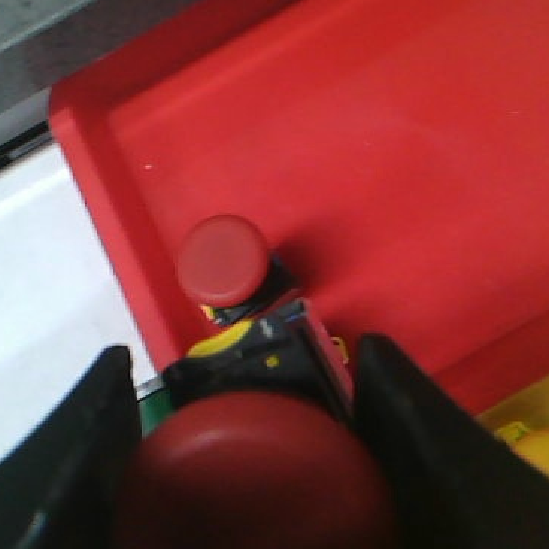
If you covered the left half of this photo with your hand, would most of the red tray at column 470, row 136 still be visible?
Yes.

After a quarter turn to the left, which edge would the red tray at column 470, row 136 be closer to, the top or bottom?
Top.

